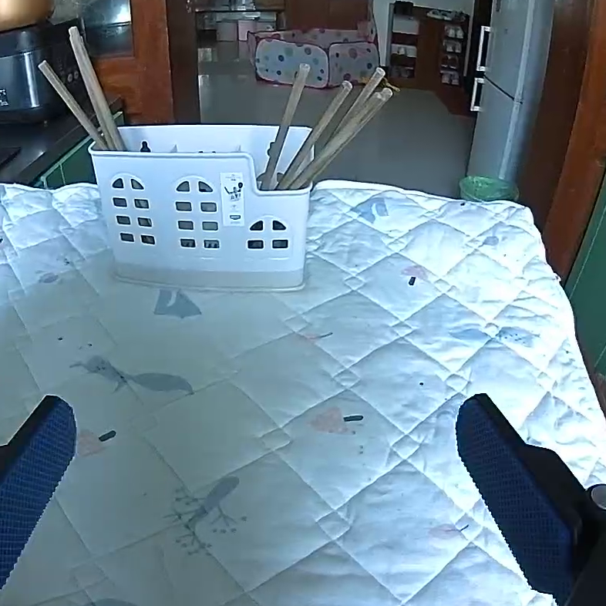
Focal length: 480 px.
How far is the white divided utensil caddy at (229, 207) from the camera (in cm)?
43.8
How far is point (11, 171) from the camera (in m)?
0.776
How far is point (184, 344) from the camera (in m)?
0.399
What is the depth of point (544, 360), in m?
0.366
